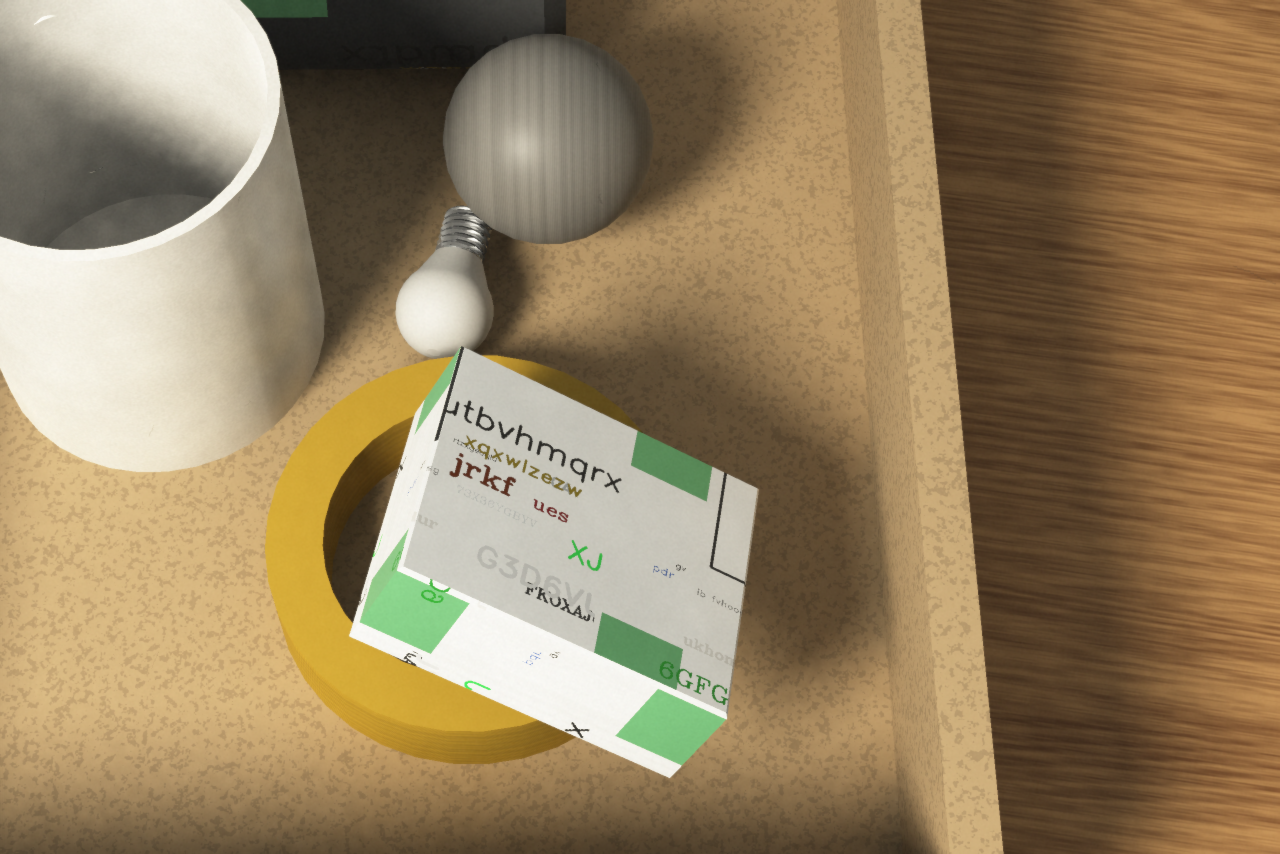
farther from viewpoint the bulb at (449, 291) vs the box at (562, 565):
The bulb
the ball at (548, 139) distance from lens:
61 centimetres
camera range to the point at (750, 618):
62 centimetres
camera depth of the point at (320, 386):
64 centimetres
